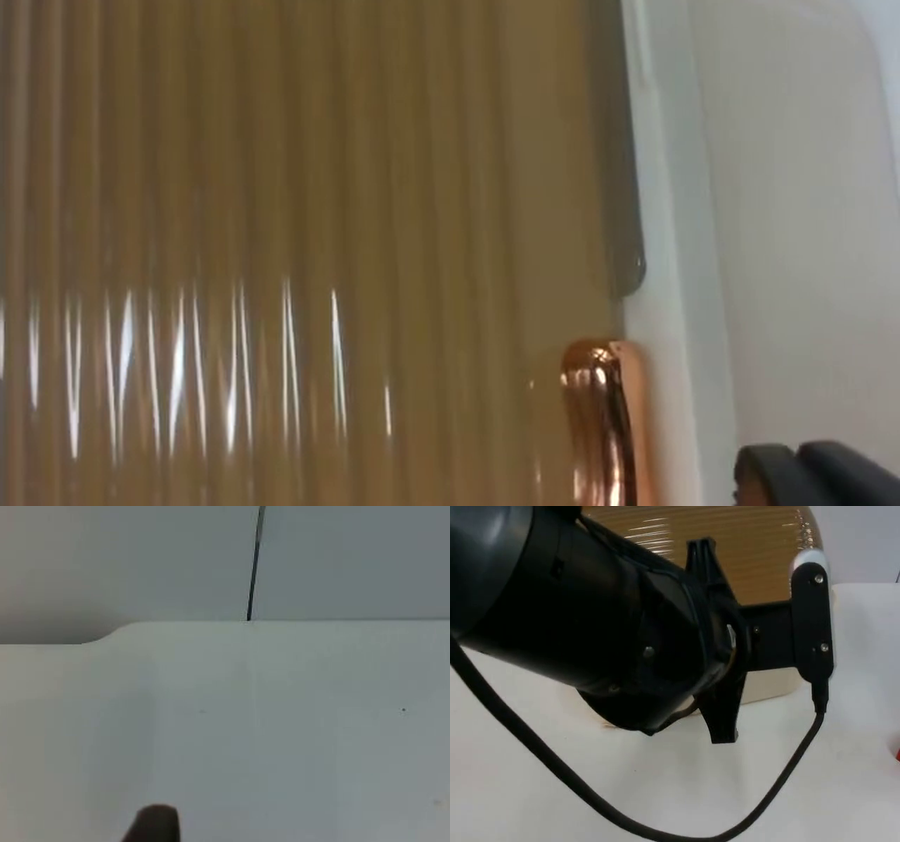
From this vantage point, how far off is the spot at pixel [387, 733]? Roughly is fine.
Approx. 0.60m.
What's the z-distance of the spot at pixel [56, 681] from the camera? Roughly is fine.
Approx. 0.62m.
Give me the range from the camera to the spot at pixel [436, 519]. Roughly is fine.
Approx. 0.61m.
